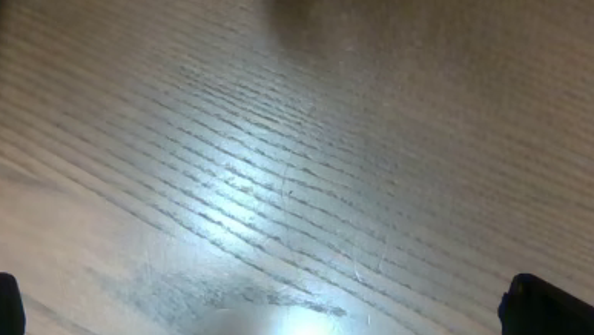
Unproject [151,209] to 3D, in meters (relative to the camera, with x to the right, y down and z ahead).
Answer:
(-0.068, 0.019, 0.227)

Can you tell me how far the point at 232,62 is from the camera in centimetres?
20.4

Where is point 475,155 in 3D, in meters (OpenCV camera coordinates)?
(0.071, -0.005, 0.207)

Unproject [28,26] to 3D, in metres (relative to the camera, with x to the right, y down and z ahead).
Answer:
(-0.119, -0.062, 0.207)

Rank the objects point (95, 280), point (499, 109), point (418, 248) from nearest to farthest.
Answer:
point (499, 109), point (418, 248), point (95, 280)

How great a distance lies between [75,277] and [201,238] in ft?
0.231

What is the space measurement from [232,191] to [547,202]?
0.129 meters

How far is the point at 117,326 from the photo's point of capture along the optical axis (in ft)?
0.815

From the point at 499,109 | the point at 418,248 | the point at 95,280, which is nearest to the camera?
the point at 499,109

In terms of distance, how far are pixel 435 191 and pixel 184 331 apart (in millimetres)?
136

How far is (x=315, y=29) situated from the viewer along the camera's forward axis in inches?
7.76

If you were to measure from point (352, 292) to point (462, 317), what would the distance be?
4.8 cm

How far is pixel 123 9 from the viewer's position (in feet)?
0.660

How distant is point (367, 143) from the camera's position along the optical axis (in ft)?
0.686

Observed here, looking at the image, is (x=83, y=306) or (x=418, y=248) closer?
(x=418, y=248)

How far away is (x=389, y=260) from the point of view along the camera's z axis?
0.224 metres

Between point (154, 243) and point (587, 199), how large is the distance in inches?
7.28

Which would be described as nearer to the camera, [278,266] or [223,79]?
[223,79]

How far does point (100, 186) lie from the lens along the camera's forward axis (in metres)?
0.226

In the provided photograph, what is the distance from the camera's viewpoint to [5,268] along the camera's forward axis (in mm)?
245

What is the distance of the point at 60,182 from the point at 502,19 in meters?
0.203

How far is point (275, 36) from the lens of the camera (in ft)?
0.654
